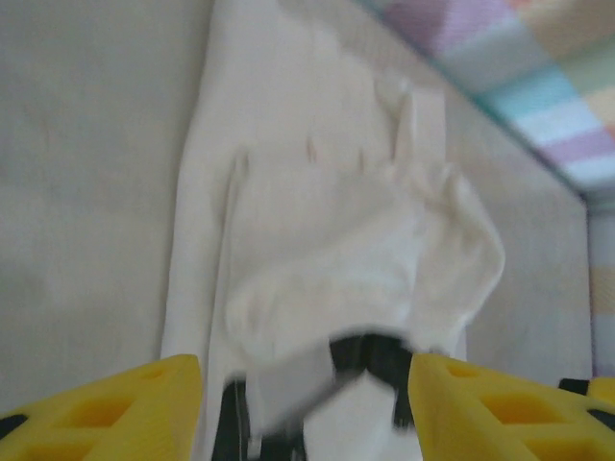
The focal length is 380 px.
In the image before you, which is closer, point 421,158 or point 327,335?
point 327,335

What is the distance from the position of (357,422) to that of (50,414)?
254 mm

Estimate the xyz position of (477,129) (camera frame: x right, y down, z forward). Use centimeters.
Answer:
(20.8, -12.2, 44.6)

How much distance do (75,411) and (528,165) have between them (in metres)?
0.60

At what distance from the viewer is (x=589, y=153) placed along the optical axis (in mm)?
561

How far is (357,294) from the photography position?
0.29 m

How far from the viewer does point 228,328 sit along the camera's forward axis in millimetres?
222

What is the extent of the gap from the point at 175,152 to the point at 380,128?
189mm

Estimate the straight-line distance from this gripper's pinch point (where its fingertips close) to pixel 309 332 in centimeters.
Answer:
17.0

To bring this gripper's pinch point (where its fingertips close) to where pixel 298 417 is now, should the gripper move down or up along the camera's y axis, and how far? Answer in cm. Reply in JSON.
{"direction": "down", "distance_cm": 8.6}

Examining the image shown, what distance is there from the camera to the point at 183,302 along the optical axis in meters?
0.21

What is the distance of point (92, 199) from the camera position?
18.6 centimetres

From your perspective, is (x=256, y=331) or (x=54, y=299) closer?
(x=54, y=299)

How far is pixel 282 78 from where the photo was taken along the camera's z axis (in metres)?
0.27

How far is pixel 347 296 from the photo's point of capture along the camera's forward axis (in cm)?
28.5

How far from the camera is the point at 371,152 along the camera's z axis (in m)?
0.32

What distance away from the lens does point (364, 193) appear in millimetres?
309

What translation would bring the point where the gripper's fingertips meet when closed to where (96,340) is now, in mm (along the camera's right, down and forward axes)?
(-100, 17, 87)

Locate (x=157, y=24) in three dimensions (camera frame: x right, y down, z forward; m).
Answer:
(-0.084, -0.120, 0.215)

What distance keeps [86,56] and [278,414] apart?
0.23m

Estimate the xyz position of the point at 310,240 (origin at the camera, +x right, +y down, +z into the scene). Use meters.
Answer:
(0.006, 0.006, 0.269)

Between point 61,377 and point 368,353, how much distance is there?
187mm

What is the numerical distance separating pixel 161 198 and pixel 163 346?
0.261 feet

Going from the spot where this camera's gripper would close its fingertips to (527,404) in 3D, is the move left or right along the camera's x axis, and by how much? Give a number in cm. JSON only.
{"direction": "right", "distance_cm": 4.1}

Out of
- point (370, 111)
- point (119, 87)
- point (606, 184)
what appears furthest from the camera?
point (606, 184)

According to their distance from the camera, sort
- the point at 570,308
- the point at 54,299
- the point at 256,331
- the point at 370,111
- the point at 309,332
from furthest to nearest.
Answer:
the point at 570,308
the point at 370,111
the point at 309,332
the point at 256,331
the point at 54,299

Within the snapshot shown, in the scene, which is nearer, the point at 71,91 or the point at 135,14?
the point at 71,91
